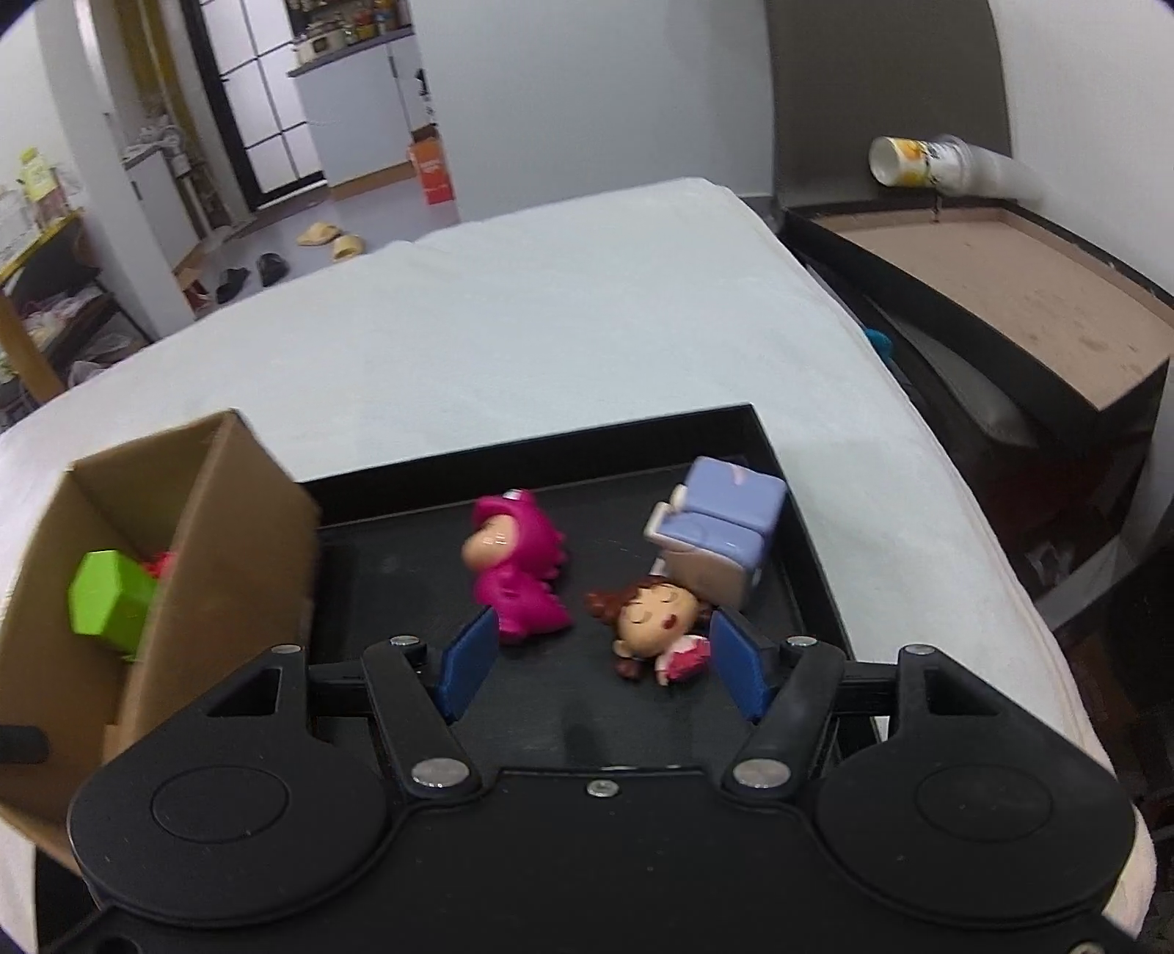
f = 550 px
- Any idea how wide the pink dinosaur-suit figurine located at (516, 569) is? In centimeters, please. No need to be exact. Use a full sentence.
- A grasp on the pink dinosaur-suit figurine located at (516, 569) requires a jaw opening of about 4cm.
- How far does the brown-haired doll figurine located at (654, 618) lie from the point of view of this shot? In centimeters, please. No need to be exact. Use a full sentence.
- In this image, the depth of the brown-haired doll figurine located at (654, 618) is roughly 19cm.
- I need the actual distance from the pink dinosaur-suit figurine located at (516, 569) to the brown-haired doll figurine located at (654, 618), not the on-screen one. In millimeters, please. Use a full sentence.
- A string stretched from the pink dinosaur-suit figurine located at (516, 569) to the brown-haired doll figurine located at (654, 618) would measure 57mm.
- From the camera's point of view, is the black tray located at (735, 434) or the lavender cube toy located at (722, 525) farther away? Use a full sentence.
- Of the lavender cube toy located at (722, 525) and the black tray located at (735, 434), the camera is farther from the black tray.
